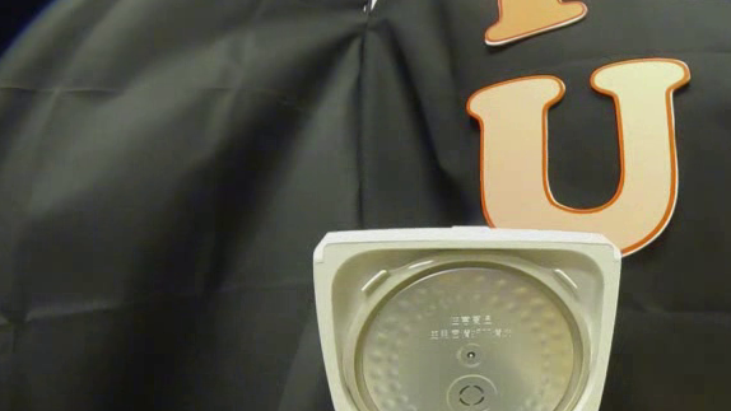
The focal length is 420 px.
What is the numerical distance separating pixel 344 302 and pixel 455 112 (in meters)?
0.52

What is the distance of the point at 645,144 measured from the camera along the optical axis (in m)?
0.40

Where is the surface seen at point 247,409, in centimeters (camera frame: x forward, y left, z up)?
(58.0, 22.2, -34.6)

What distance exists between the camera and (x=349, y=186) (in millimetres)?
817

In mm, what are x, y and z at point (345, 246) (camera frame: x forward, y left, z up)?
(289, 14, -32)

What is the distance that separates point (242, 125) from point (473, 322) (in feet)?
1.90

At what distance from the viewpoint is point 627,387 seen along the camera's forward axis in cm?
38.7

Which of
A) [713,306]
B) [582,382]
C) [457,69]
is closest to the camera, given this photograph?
[582,382]

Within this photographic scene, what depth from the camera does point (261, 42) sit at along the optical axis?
2.492 feet

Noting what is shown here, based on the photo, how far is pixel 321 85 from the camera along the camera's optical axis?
2.751ft

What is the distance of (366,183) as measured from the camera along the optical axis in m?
0.82

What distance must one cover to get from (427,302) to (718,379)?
391 millimetres

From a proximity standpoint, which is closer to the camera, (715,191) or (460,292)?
(460,292)

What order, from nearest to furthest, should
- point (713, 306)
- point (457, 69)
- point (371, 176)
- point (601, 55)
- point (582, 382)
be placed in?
point (582, 382) → point (713, 306) → point (601, 55) → point (457, 69) → point (371, 176)

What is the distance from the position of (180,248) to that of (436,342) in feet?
1.49

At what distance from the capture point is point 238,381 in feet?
1.93

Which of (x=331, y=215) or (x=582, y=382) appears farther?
(x=331, y=215)

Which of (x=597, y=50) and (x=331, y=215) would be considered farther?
(x=331, y=215)

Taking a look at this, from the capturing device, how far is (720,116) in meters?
0.33

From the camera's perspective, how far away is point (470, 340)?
284 mm

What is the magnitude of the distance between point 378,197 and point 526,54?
1.313ft

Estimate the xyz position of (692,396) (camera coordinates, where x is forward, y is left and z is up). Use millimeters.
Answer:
(323, -390, -254)

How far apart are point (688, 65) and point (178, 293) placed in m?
0.77
